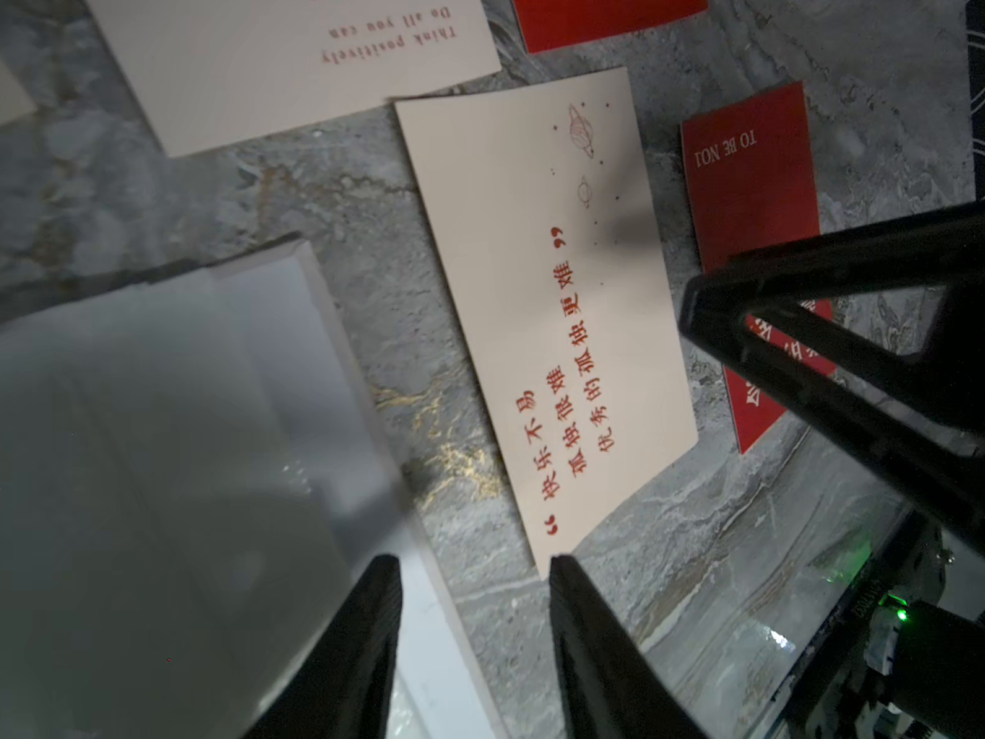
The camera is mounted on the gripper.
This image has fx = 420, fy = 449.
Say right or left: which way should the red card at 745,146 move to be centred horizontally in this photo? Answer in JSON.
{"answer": "left"}
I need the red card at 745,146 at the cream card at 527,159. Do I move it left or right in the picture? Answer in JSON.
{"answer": "left"}
